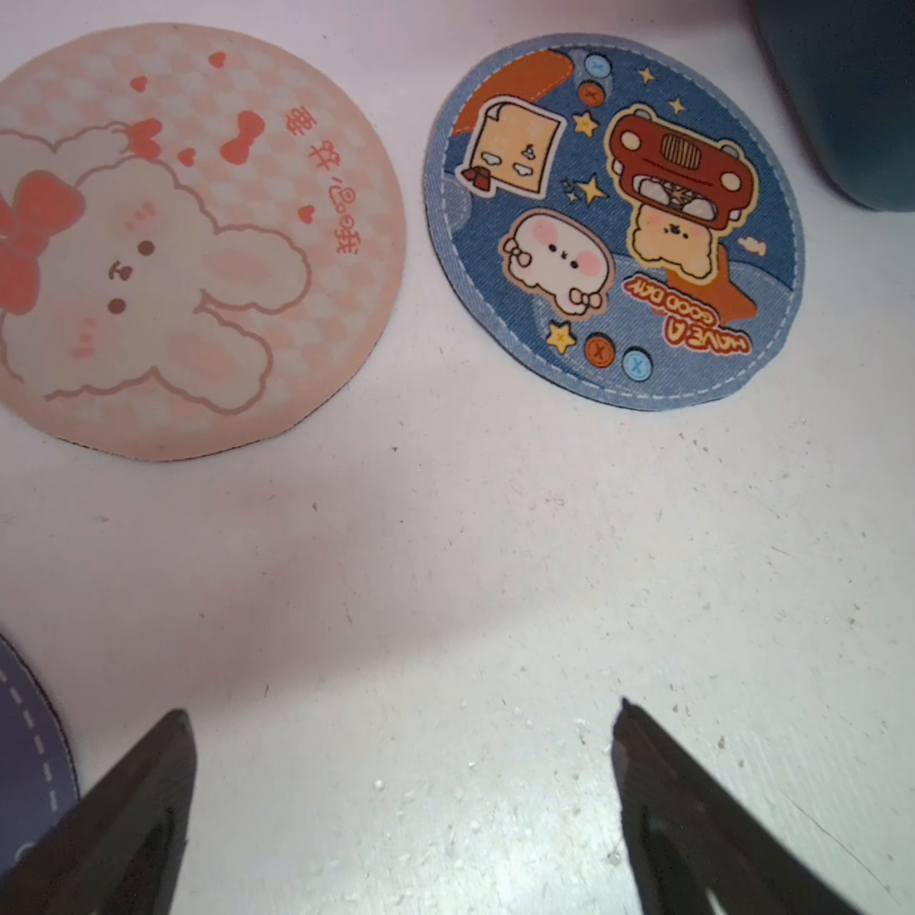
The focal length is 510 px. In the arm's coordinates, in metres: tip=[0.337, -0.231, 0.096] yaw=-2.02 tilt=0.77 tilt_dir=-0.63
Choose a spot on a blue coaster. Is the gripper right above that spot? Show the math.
Blue coaster: pixel (617, 230)
Spot straight below the gripper: (353, 681)
Error right in the image ≈ 0.114 m
Error up in the image ≈ 0.176 m
Image right, in the arm's axes = (cos(yaw), sin(yaw)) = (cos(-2.02), sin(-2.02)) = (-0.434, -0.901)
Image up, in the arm's axes = (-sin(yaw), cos(yaw)) = (0.901, -0.434)
Move = error right × image right + error up × image up = 0.114 × (-0.434, -0.901) + 0.176 × (0.901, -0.434) = (0.109, -0.179) m
Target = tip + move = (0.337, -0.231) + (0.109, -0.179) = (0.446, -0.410) m
Length of the move = √(0.109² + (-0.179)²) = 0.210 m
Lined up (within 0.02 m)? 0.210 ≥ 0.02, so no
